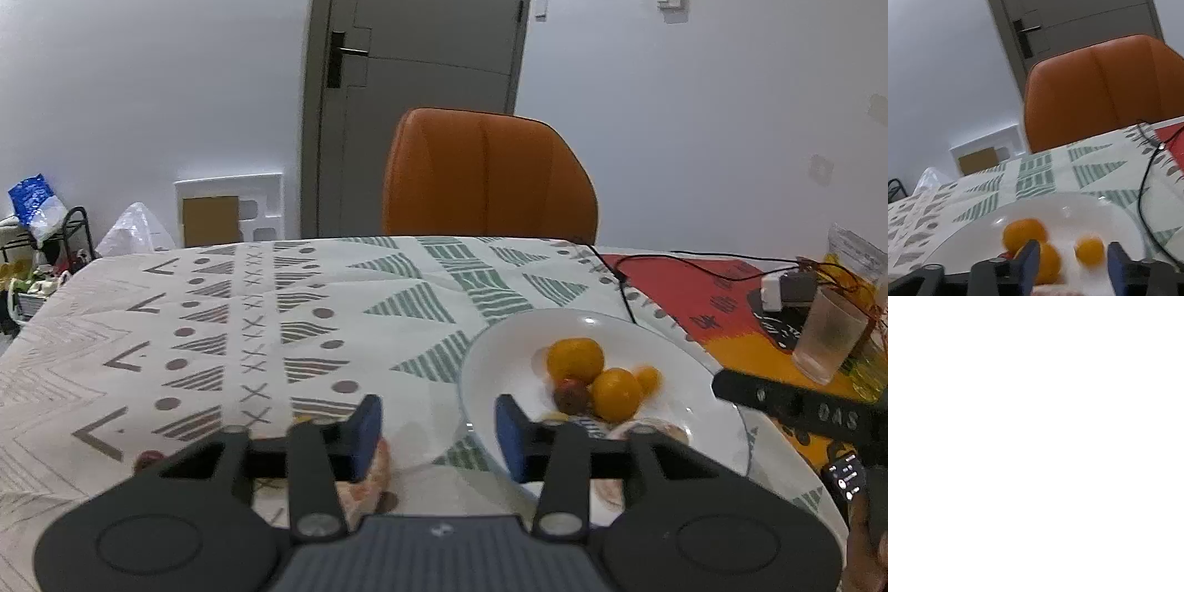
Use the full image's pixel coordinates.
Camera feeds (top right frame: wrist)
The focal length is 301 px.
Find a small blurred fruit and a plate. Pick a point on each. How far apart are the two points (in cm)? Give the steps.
Small blurred fruit: at (1089, 251), depth ≈ 23.4 cm
Plate: at (968, 236), depth ≈ 29.2 cm
Gap across the image ≈ 12.1 cm
Depth gap = 29.2 − 23.4 = 5.8 cm
Distance = √(gap across the image² + depth gap²) = √(12.1² + 5.8²) = 13.4 cm
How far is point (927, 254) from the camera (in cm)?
33.7
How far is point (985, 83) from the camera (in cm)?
162.6
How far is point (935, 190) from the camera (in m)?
0.555
